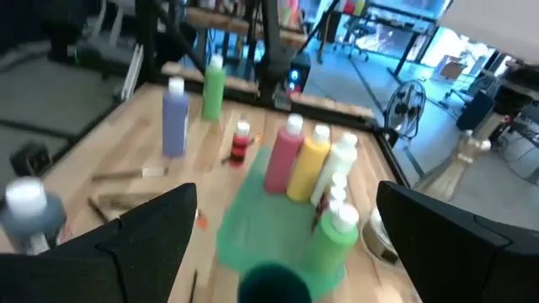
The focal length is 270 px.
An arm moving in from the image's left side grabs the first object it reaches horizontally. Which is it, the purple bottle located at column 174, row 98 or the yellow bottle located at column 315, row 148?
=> The purple bottle
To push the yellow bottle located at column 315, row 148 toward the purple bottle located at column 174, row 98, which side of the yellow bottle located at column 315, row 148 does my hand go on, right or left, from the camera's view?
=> Right
